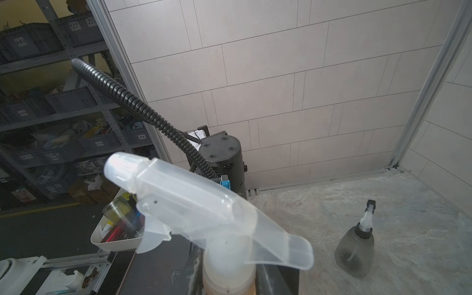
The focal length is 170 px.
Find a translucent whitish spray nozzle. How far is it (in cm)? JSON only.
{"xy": [366, 224], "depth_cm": 39.9}
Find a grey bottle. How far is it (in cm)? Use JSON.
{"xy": [354, 249], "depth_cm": 43.2}
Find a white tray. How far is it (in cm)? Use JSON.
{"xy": [123, 245], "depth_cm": 60.8}
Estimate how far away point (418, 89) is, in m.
0.605
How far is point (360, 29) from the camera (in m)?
0.507
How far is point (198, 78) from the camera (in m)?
0.572
